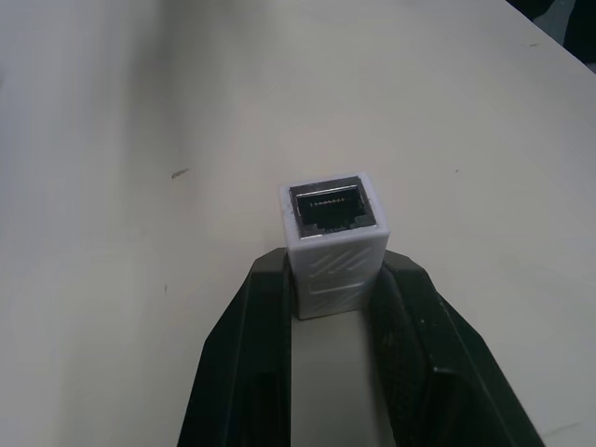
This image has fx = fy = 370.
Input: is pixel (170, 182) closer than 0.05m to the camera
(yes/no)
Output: No.
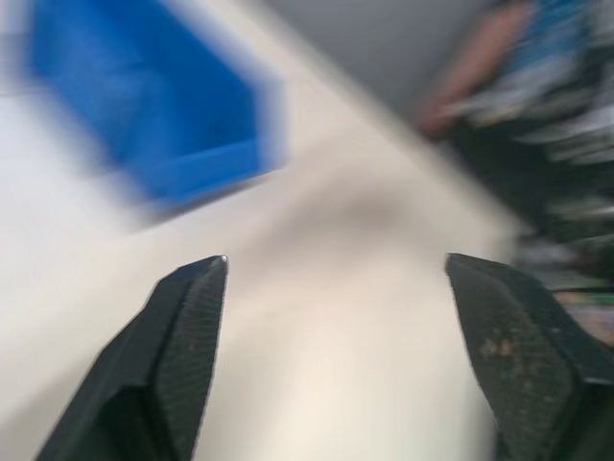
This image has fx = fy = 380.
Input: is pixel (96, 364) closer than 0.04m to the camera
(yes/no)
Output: No.
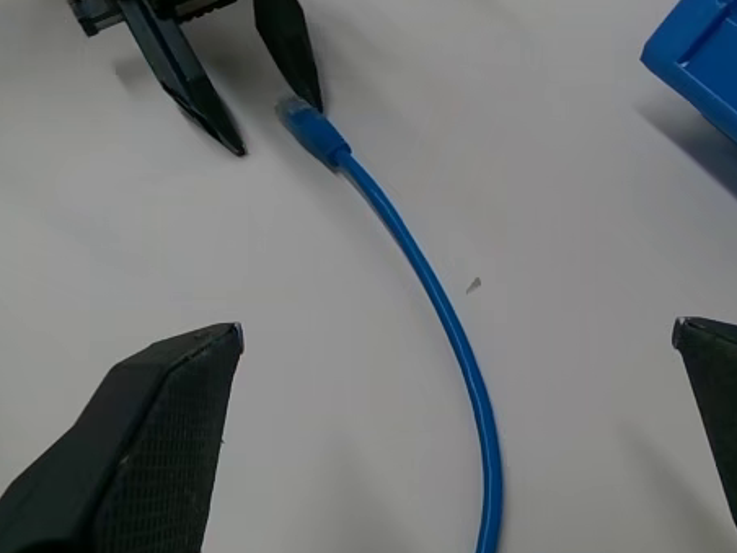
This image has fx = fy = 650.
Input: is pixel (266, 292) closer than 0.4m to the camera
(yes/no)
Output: Yes.
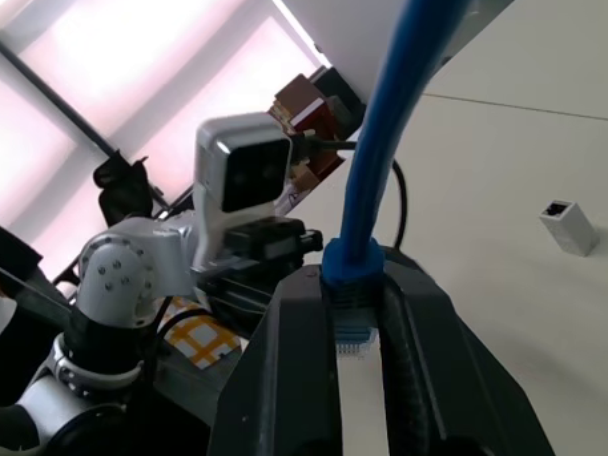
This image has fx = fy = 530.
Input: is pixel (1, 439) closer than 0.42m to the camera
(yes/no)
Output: Yes.
